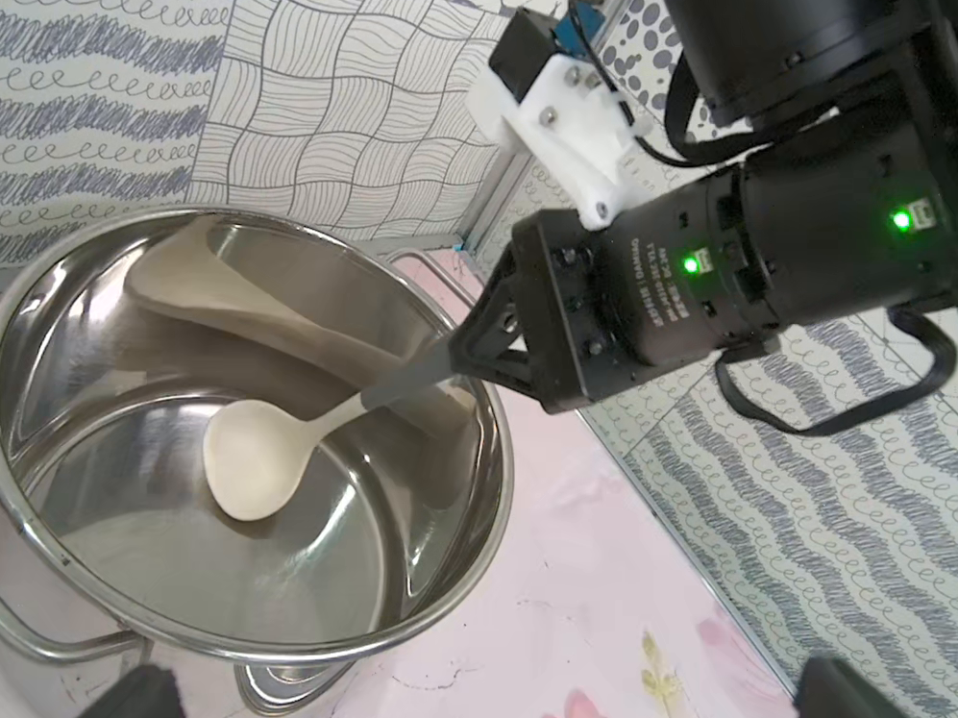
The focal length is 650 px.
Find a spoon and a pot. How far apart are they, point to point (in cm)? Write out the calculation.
Spoon: pixel (259, 445), depth: about 45.7 cm
Pot: pixel (214, 593), depth: about 41.2 cm
Gap across the image: about 8.2 cm
Depth gap = 45.7 - 41.2 = 4.5 cm
Total distance = sqrt(gap across the image^2 + depth gap^2) = sqrt(8.2^2 + 4.5^2) = 9.4 cm
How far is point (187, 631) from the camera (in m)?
0.23
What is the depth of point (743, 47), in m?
0.18
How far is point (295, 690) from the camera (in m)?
0.40
